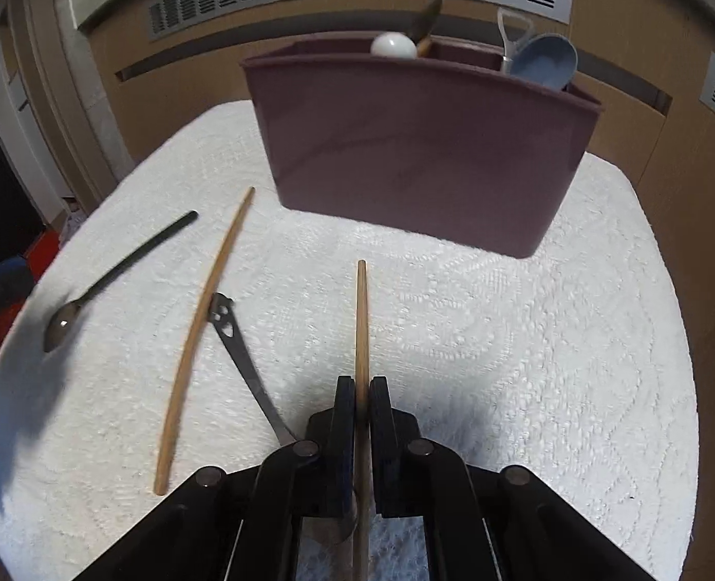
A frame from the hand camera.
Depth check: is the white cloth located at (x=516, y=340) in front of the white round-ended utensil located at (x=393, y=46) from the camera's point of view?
No
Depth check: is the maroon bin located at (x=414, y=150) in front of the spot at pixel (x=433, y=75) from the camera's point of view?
No
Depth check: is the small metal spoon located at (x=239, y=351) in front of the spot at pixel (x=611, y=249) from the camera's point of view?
Yes
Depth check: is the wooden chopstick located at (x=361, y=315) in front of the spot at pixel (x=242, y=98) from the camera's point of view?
Yes
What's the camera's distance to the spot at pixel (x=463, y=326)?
0.147 m.
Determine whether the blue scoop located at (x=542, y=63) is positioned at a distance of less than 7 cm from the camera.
No
